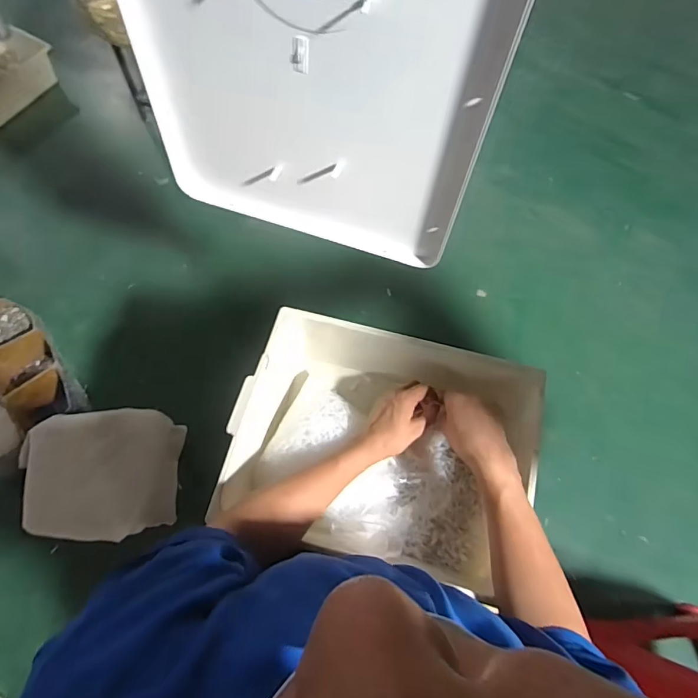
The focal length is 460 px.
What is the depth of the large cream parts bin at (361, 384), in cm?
60.8
